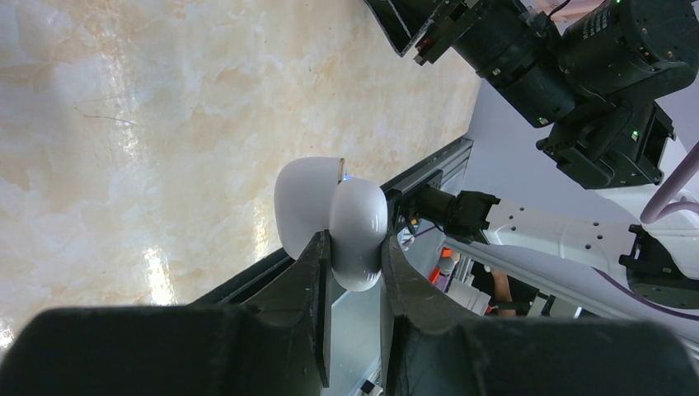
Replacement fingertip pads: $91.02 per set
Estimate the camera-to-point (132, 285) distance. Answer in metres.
0.242
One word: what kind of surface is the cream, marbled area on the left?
Tabletop
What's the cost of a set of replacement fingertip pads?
$91.02 per set
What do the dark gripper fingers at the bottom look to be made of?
Black plastic or rubber
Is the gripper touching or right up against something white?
Yes, there's a glossy white rounded object right at the fingertips.
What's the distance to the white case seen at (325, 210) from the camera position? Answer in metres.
0.145
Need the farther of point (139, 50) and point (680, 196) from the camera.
point (680, 196)
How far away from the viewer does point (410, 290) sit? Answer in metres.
0.088
